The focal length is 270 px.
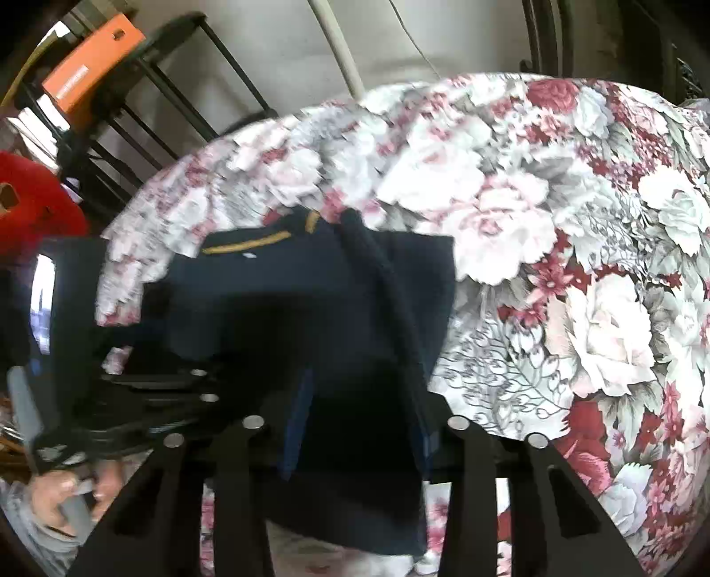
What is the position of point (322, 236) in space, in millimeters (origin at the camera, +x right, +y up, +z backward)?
(-26, 49, -200)

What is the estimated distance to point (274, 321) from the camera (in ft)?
0.612

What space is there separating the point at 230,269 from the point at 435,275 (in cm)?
18.0

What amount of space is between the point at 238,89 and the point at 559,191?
2.953ft

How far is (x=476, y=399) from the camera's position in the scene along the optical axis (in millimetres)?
131

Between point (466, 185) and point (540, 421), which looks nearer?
point (540, 421)

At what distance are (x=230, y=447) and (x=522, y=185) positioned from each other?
225 mm

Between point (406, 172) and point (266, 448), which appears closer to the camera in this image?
point (266, 448)

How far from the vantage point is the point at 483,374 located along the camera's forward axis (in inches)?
5.30

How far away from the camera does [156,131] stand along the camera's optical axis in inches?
26.92

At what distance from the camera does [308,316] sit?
0.589 feet

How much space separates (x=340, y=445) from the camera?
0.456 feet

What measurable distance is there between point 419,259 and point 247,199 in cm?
21.3

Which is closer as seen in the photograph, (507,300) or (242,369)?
(507,300)

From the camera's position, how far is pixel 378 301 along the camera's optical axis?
16.4 centimetres

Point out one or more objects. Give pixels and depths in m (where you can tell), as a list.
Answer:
- orange box (89, 67)
- sleeve strip (382, 275): 0.161 m
- white pipe (342, 53)
- sweater (275, 293): 0.196 m

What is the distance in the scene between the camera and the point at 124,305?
316 mm

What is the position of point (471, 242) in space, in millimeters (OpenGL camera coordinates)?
(75, 39, -166)
